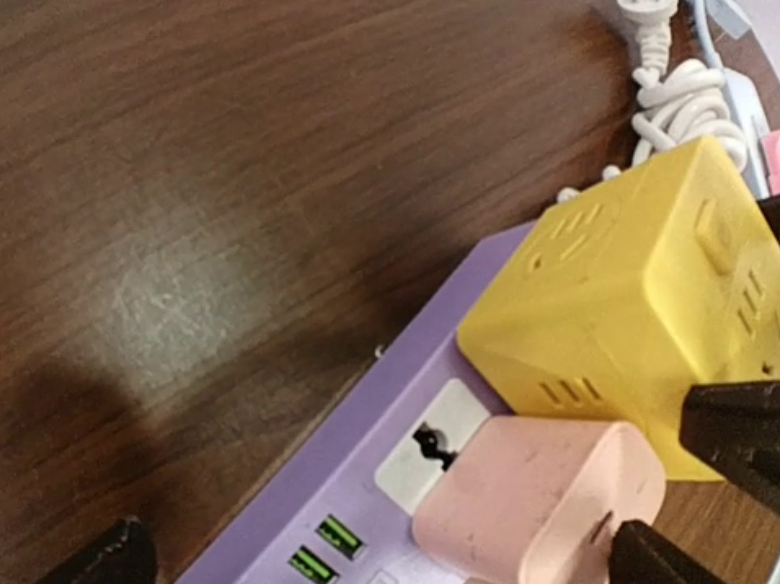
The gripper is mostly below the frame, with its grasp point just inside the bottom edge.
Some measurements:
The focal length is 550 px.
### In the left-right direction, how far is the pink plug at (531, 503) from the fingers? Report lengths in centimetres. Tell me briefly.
2.9 centimeters right, approximately.

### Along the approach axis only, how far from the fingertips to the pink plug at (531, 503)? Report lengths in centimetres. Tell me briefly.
0.8 centimeters along the approach axis.

